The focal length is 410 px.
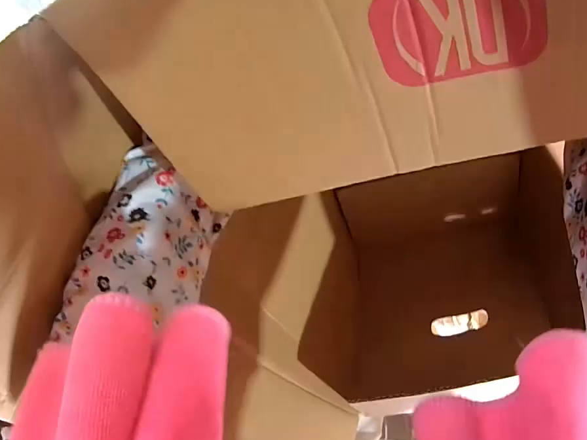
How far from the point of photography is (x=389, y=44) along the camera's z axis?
14.3 centimetres

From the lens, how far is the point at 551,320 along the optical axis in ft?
1.749

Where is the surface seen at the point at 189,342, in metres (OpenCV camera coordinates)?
(-0.036, 0.042, 0.131)

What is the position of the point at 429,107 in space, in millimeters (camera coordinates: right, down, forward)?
(61, -50, 168)

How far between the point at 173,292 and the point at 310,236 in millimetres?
295

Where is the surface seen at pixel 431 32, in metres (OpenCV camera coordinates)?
(0.054, -0.072, 0.137)

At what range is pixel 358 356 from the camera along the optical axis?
0.601 metres

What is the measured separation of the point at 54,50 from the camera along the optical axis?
0.530 ft

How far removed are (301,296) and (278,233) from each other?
0.084m

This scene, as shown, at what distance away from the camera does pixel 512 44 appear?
135 mm

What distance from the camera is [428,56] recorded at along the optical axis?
146mm

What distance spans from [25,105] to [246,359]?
0.306 metres

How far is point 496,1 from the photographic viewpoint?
0.396 feet

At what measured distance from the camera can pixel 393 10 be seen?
0.431 ft

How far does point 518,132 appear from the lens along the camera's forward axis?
17.1 cm
